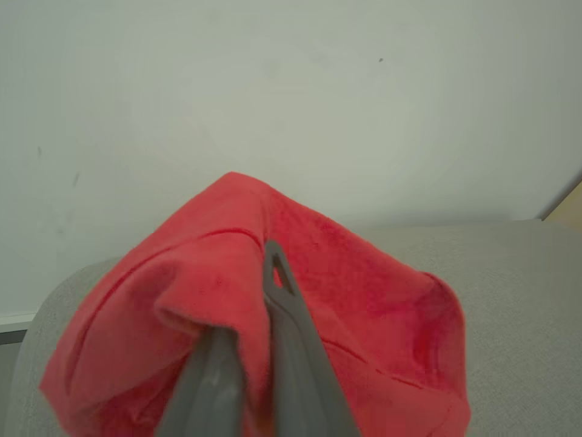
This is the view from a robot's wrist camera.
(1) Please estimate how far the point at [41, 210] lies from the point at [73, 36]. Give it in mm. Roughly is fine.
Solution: Approx. 215 mm
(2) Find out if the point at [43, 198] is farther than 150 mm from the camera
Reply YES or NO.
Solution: YES
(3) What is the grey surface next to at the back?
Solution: The grey surface is next to a plain, pale wall.
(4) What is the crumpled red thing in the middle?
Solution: It is a piece of red cloth.
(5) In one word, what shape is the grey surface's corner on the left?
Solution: Rounded
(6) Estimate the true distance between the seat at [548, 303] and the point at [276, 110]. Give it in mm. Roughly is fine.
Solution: Approx. 397 mm
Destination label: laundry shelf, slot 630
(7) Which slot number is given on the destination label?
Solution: The label gives slot 630.
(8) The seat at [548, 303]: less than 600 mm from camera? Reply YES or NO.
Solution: YES
